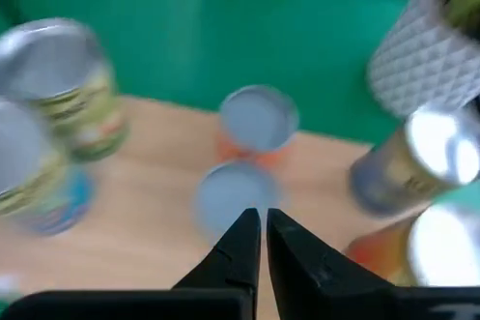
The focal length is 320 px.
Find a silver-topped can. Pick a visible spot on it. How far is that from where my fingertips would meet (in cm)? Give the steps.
Where the fingertips would meet: pixel (269, 225), depth ≈ 10.9 cm
Silver-topped can: pixel (437, 155), depth ≈ 22.6 cm
Forward = object depth - fingertip depth = 22.6 - 10.9 = 11.7 cm
Right of the fingertips ≈ 13.4 cm
Down from the fingertips ≈ -3.1 cm
Total distance = sqrt(forward^2 + right^2 + down^2) = sqrt(11.7^2 + 13.4^2 + (-3.1)^2) = 18.1 cm
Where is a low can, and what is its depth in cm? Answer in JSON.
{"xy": [5, 174], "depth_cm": 17.8}
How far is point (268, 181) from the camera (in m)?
0.241
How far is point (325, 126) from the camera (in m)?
0.388
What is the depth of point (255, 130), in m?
0.265
